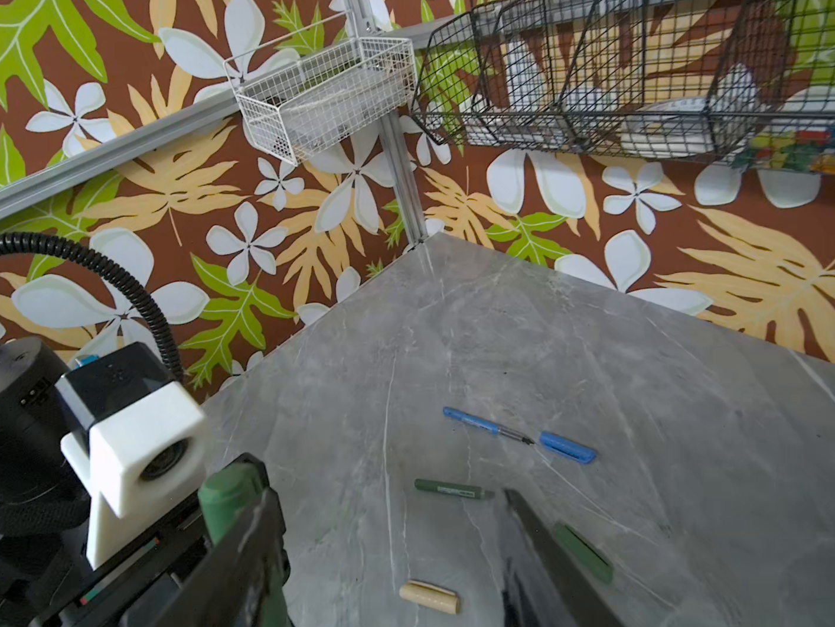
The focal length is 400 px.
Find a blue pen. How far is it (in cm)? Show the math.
Pixel: (458, 415)
Edges: (443, 410), (534, 442)
Size in pixels = √((534 − 443)² + (442 − 410)²) = 96 px
True size ≈ 12.0 cm
Distance from the camera = focal length × true size / size in pixels = 400 × 12.0 / 96 = 50.0 cm
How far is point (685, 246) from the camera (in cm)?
51.4
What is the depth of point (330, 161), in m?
0.803
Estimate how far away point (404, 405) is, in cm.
58.4
